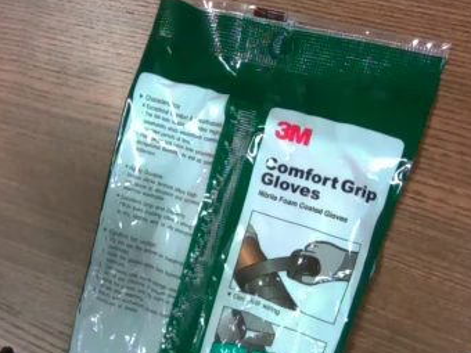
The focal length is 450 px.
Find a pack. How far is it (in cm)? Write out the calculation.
Position in the image: (279, 100)
Opposite edges: (100, 217), (367, 279)
Size in the image = √((367 − 100)² + (279 − 217)²) = 274 px
Real size ≈ 13.7 cm
Depth = focal length × real size ÷ size in the image = 450 × 13.7 ÷ 274 = 22.5 cm
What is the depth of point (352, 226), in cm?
20.0
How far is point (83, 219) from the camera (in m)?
0.248
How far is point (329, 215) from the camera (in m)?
0.202
